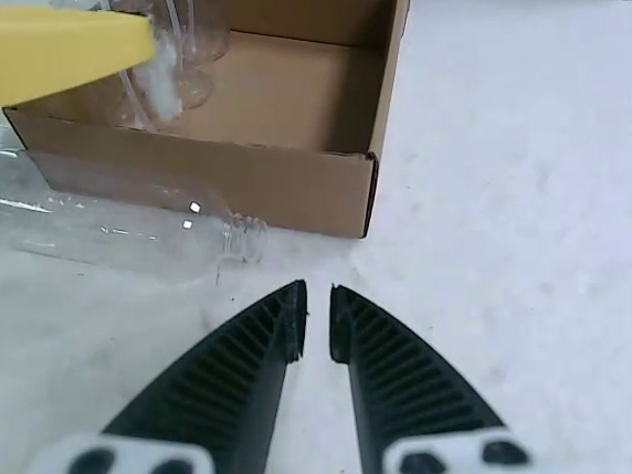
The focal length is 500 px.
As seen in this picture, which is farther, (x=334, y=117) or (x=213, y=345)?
(x=334, y=117)

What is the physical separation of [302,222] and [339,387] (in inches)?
2.85

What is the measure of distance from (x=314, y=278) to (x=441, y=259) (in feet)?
0.19

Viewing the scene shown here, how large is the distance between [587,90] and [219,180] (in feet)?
0.76

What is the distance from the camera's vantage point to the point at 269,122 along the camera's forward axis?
271mm

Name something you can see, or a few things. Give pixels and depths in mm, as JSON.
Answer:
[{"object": "uncapped bottle", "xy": [94, 224], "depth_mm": 233}]

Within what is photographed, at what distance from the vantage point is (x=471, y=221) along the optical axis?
0.24 meters

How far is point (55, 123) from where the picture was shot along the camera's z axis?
0.660 feet

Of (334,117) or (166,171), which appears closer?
(166,171)

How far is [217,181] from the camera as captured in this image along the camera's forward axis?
209 millimetres

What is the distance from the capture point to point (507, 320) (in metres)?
0.21

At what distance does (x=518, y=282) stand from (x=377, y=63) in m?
0.16

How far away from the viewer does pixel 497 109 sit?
28.4 centimetres

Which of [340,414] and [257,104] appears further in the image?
[257,104]

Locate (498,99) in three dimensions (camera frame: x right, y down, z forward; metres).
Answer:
(0.108, -0.081, 0.290)

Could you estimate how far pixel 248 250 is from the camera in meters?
0.23

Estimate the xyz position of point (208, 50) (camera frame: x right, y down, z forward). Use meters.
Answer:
(-0.060, -0.105, 0.282)

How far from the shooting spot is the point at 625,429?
0.595 feet
